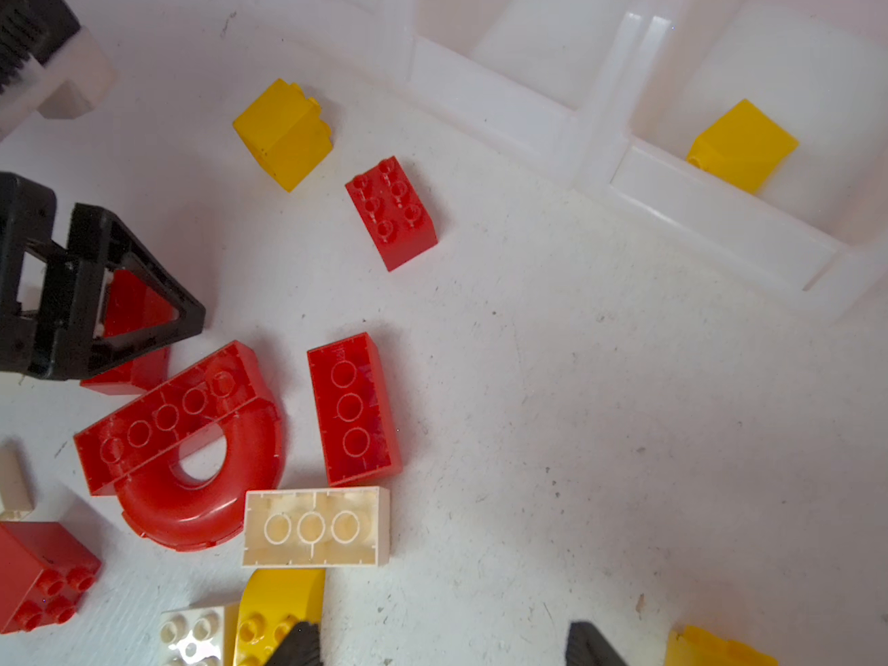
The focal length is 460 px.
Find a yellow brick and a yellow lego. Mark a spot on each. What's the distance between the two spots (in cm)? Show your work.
Yellow brick: pixel (740, 149), depth ≈ 20.6 cm
Yellow lego: pixel (282, 130), depth ≈ 25.8 cm
Difference in the image plane ≈ 22.7 cm
Depth difference = 25.8 - 20.6 = 5.2 cm
Total distance = sqrt(difference in the image plane^2 + depth difference^2) = sqrt(22.7^2 + 5.2^2) = 23.3 cm
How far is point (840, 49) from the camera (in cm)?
24.3
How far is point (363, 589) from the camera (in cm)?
21.9
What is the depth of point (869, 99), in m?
0.23
